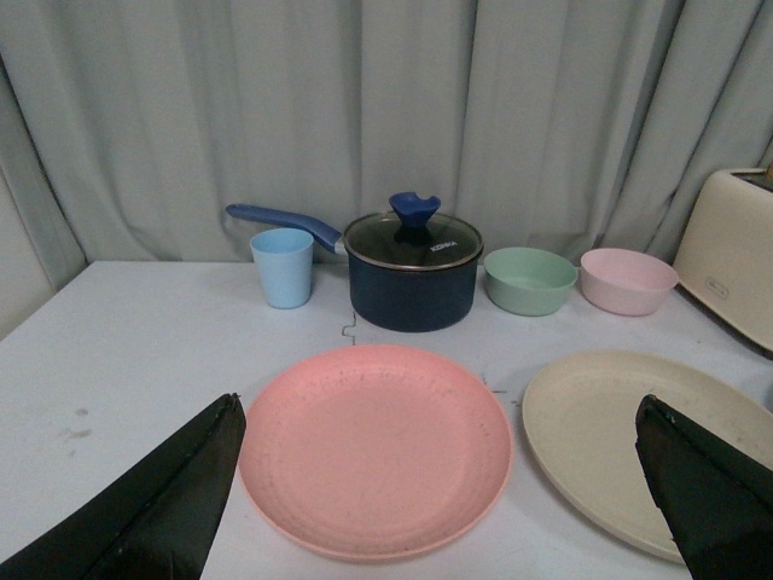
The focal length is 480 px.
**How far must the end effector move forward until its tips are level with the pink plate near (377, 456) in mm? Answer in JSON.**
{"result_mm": 212}

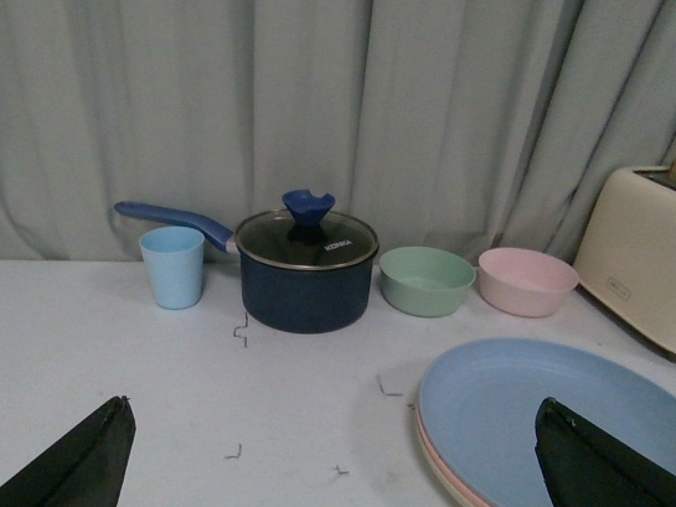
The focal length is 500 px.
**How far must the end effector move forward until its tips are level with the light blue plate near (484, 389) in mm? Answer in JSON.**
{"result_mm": 287}

